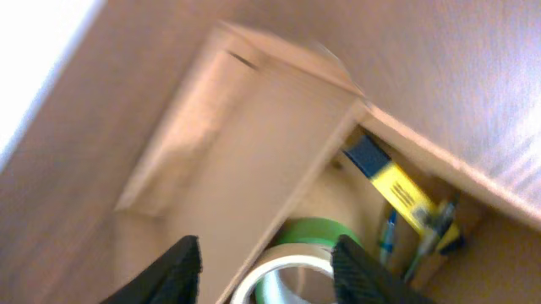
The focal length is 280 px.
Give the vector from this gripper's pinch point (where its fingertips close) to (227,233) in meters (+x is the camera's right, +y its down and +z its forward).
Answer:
(-0.029, 0.022, 0.093)

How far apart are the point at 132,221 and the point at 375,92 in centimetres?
28.1

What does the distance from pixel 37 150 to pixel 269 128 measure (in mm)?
302

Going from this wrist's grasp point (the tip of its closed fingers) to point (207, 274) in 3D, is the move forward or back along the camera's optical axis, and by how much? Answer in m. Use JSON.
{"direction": "forward", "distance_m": 0.090}

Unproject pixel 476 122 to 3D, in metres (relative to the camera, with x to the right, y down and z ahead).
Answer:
(0.165, -0.025, 0.220)

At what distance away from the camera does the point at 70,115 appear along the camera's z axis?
308mm

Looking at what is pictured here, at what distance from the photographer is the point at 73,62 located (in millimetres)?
302

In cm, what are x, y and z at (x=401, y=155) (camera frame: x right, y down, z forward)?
(11.1, 0.3, 23.3)

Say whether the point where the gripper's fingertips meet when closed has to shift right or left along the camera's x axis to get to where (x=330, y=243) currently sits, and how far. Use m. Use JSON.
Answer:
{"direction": "right", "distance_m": 0.045}

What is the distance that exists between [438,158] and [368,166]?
8.3 centimetres

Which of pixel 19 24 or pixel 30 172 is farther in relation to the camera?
pixel 30 172

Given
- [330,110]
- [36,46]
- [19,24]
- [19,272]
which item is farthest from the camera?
[19,272]

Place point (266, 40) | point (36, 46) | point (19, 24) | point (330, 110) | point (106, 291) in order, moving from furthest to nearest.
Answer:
point (106, 291), point (36, 46), point (19, 24), point (266, 40), point (330, 110)

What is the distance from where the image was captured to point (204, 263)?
19.2 cm

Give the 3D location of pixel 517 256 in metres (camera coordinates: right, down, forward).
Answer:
(0.155, 0.066, 0.172)

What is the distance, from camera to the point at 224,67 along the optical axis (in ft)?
0.85

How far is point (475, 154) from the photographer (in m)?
0.22

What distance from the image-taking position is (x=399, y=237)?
23.8cm

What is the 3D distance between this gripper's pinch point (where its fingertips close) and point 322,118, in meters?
0.09

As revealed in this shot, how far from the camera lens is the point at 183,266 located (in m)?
0.08

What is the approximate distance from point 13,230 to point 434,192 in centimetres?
47.5

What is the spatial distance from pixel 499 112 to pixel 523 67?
1.48 inches

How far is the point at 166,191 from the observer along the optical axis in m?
0.29

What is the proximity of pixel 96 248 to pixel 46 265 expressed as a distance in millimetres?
80

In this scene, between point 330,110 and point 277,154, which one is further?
point 277,154

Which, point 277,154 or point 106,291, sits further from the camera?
point 106,291

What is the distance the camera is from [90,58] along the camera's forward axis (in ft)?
0.97
